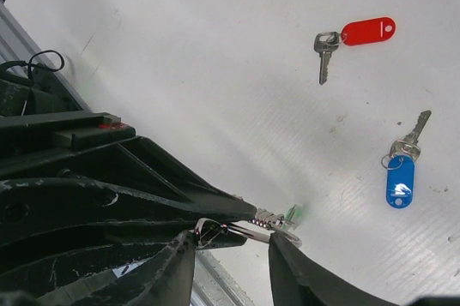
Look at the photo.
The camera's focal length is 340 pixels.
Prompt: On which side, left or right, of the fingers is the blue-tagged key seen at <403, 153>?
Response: Right.

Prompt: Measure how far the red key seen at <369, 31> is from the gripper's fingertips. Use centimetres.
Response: 28.0 cm.

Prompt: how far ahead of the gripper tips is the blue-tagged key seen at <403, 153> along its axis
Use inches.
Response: 5.7 in.

